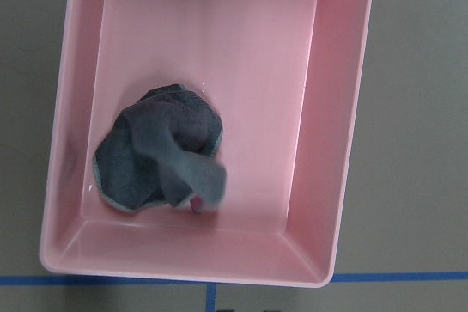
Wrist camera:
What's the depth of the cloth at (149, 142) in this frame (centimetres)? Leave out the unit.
33.6

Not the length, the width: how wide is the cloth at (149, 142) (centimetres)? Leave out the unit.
12.1

